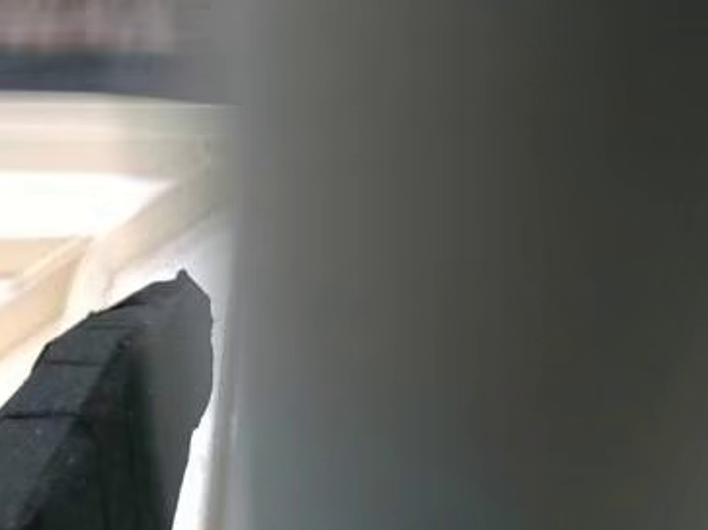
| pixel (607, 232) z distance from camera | 3 inches |
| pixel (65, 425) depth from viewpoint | 3 inches |
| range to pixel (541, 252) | 3 inches |
